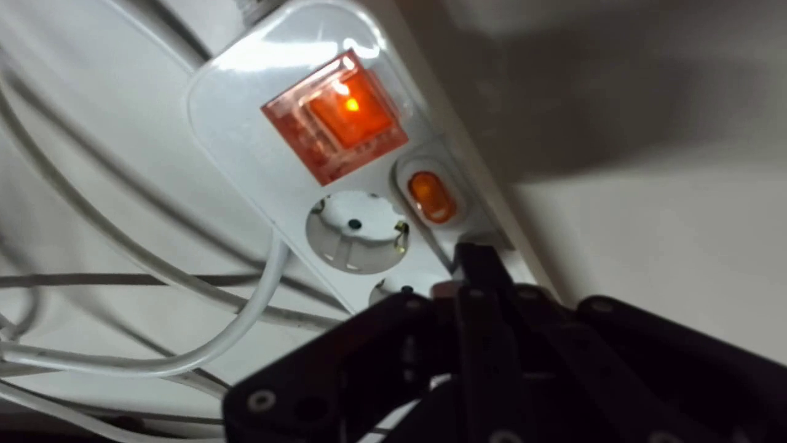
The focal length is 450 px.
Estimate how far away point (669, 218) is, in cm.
19.7
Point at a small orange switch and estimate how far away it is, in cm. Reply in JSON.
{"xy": [430, 194], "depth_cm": 15.9}
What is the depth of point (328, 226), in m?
0.182
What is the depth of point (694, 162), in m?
0.181
